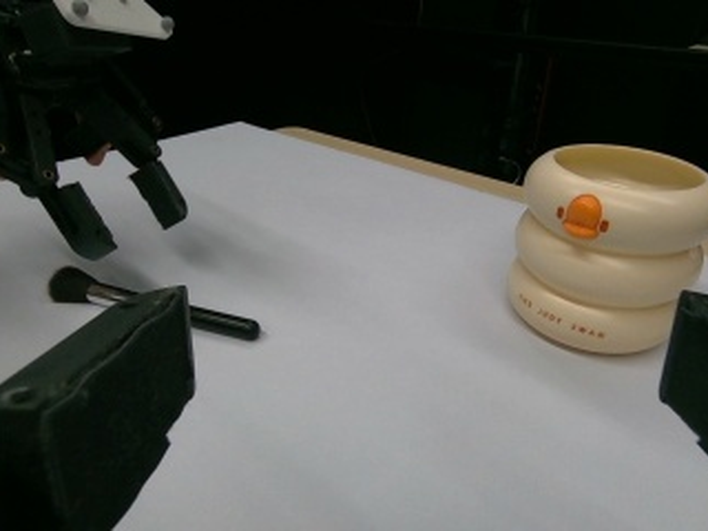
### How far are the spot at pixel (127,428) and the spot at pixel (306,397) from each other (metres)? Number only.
0.181

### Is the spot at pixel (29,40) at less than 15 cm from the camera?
nope

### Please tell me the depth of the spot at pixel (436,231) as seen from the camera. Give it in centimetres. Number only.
40.8

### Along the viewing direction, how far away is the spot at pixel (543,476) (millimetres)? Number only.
201

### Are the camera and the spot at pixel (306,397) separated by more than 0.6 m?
nope

